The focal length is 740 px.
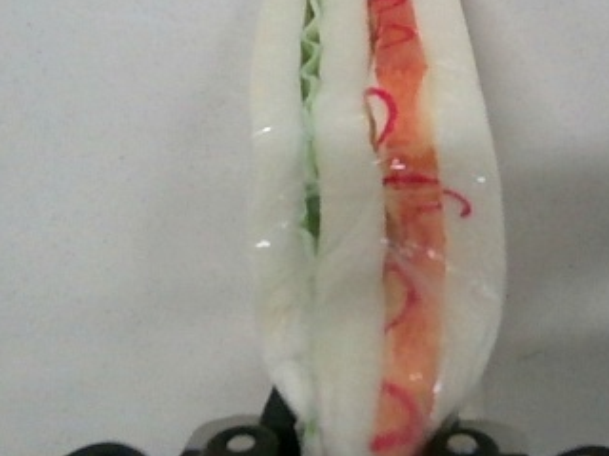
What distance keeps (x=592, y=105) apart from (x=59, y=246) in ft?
0.507

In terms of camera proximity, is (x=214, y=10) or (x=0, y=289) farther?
(x=0, y=289)

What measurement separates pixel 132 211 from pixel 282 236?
8.8 centimetres

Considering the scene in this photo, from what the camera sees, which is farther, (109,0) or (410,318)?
(109,0)

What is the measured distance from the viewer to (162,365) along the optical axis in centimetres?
22.7

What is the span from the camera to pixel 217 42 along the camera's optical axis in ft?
0.668

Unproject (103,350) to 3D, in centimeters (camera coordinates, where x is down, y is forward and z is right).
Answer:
(3.4, 22.9, -5.6)

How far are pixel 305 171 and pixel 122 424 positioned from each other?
0.397 feet

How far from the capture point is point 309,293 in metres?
0.136

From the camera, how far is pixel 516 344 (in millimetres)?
209

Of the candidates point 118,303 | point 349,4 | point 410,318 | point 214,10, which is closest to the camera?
point 410,318

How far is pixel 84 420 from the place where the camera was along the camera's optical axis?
0.770 ft

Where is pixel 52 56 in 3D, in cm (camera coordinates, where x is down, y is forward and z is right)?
(-4.8, 21.2, -6.8)

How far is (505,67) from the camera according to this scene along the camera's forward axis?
192mm

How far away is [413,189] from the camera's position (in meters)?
0.139

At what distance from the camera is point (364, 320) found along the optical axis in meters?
0.130

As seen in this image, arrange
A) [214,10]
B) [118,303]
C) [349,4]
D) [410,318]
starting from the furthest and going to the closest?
1. [118,303]
2. [214,10]
3. [349,4]
4. [410,318]

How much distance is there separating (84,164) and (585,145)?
0.139m

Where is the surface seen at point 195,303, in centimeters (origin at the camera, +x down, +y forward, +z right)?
(2.1, 22.1, -3.0)

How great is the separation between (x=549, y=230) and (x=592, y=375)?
45 mm

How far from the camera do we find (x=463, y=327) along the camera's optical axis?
0.425 feet

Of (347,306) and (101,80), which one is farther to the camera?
(101,80)

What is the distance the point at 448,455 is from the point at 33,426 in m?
0.158
